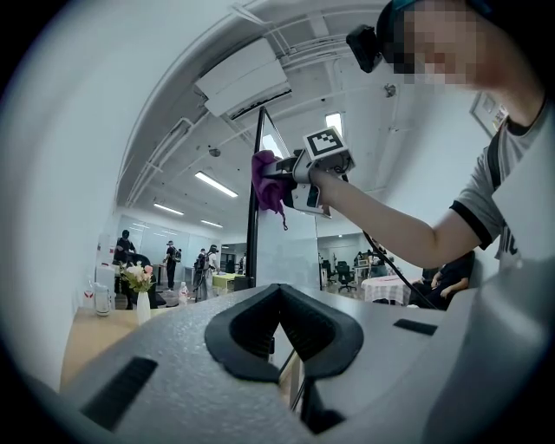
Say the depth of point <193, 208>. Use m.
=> 5.19
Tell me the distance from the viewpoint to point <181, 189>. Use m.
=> 3.96
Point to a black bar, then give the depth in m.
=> <255, 222>, 0.27 metres
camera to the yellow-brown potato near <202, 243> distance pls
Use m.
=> Not in frame.
